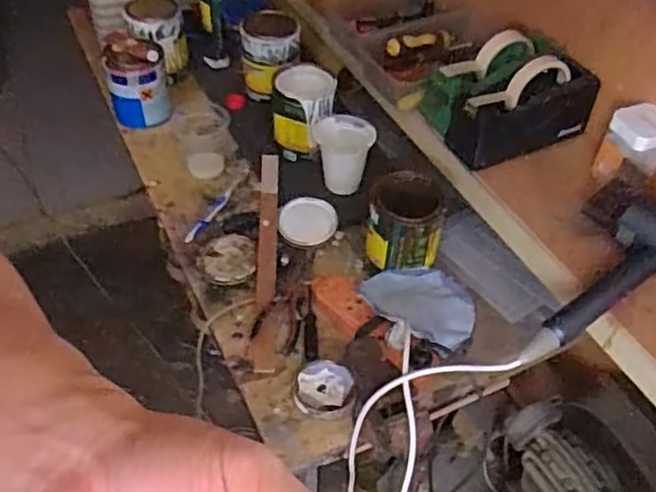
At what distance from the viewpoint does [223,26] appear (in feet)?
4.217

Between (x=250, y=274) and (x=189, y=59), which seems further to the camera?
(x=189, y=59)

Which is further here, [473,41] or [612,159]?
[473,41]

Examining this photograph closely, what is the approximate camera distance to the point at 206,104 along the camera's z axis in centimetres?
109.6

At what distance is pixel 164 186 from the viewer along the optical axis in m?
1.076

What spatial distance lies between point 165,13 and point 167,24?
2.24 inches

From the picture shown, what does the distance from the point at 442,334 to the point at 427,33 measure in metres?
0.510

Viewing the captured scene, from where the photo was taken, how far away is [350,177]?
40.58 inches

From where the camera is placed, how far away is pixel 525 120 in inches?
36.35

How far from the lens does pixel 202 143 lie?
110.8 cm

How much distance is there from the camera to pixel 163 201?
104.1 cm

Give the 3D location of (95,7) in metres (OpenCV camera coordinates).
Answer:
(-0.427, -0.439, 1.215)

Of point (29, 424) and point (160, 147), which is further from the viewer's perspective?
point (160, 147)

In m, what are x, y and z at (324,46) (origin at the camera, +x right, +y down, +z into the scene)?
(-0.006, -0.393, 1.287)

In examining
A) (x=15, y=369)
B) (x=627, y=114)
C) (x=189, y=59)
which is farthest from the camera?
(x=189, y=59)

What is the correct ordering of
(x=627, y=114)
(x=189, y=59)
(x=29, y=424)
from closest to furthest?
(x=29, y=424), (x=627, y=114), (x=189, y=59)

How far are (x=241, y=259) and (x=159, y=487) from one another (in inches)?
30.09

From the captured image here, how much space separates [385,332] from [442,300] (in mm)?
126

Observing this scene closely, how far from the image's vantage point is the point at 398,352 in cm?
81.8

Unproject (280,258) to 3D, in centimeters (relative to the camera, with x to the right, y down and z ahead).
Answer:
(-7.0, 1.8, 95.7)

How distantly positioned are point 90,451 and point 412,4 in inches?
43.67

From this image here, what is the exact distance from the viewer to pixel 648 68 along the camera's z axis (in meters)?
0.883

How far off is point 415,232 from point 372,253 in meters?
0.087
